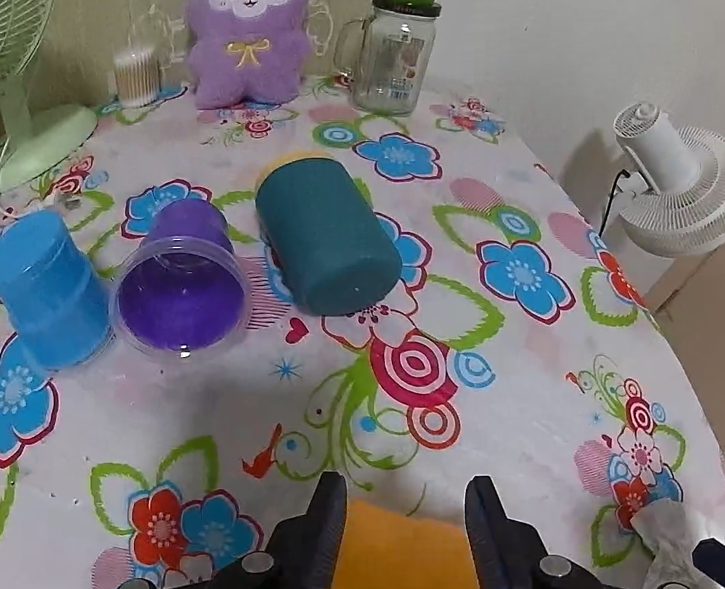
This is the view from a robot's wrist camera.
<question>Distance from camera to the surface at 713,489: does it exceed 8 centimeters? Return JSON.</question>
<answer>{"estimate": true}</answer>
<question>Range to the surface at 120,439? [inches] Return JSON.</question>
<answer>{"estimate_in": 7.5}</answer>
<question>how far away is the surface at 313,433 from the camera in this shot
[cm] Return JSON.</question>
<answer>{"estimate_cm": 20.7}</answer>
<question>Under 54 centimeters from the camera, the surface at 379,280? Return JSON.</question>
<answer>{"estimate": true}</answer>
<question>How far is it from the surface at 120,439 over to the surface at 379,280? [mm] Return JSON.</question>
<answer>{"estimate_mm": 172}</answer>
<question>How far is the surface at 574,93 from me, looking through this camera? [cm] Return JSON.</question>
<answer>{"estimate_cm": 62.1}</answer>
